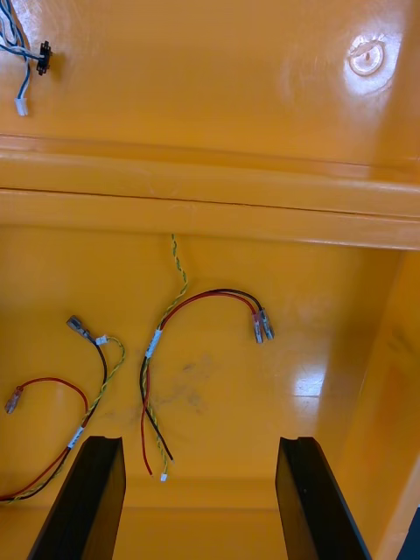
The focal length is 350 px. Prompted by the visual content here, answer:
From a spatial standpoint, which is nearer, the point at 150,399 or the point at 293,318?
the point at 293,318

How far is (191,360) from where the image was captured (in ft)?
0.823

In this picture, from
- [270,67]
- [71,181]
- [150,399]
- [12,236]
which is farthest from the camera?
[150,399]

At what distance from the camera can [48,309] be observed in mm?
230

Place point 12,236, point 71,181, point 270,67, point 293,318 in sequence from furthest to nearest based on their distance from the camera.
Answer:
point 293,318 > point 12,236 > point 270,67 > point 71,181

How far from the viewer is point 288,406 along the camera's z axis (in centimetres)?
27.2

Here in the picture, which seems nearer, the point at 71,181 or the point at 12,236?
the point at 71,181

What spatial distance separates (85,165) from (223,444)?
24.0 centimetres

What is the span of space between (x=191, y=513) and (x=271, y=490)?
76 mm

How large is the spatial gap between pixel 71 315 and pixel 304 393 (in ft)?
0.600

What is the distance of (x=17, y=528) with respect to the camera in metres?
0.287

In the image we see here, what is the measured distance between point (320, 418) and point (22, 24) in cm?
32.2

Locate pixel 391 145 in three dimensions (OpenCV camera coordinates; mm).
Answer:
(112, -80, 204)

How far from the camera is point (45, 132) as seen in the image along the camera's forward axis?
0.623ft

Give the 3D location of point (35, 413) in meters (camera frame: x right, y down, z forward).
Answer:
(-0.128, 0.102, 0.262)

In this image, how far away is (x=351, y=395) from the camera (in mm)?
271

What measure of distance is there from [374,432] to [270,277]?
5.57 inches

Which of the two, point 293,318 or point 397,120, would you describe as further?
point 293,318

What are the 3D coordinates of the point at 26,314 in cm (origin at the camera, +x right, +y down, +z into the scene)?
(-11.8, 2.3, 23.1)

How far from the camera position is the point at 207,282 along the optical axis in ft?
0.750

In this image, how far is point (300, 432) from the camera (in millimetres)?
284

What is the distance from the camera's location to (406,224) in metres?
0.153

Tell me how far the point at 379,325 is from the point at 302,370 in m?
0.064
